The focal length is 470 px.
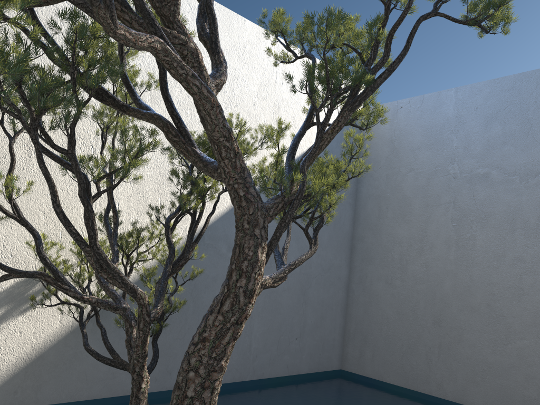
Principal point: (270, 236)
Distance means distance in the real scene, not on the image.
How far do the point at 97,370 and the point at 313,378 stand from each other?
7.00 feet

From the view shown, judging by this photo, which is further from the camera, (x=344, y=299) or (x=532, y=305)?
(x=344, y=299)

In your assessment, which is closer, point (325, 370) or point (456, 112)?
point (456, 112)

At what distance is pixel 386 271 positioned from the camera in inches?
178

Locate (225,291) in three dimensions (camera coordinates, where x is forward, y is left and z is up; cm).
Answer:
(159, 15, -19)

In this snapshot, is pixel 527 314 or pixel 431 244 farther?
pixel 431 244

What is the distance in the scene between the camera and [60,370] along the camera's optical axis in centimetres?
292

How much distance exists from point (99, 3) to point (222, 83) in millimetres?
692

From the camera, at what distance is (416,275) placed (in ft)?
14.1

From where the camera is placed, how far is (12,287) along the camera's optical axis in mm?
2724

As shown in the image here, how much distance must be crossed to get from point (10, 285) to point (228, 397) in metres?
1.74

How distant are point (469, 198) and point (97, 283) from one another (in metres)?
3.08

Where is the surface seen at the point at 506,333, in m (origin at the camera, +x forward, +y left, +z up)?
(3.67, -1.86, -0.76)

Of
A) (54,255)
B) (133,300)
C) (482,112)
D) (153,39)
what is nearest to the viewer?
(153,39)

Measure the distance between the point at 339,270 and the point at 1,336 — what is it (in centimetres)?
307

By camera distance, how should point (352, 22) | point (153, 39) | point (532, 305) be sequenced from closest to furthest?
point (153, 39), point (352, 22), point (532, 305)

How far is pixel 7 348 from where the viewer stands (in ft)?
8.89

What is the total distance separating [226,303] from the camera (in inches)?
61.9

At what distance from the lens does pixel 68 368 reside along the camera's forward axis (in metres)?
2.95

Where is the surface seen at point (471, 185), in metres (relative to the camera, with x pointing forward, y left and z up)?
(4.01, -1.74, 0.44)

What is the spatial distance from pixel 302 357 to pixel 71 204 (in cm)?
253

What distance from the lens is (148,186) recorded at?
3.30 m

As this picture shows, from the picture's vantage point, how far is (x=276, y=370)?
164 inches
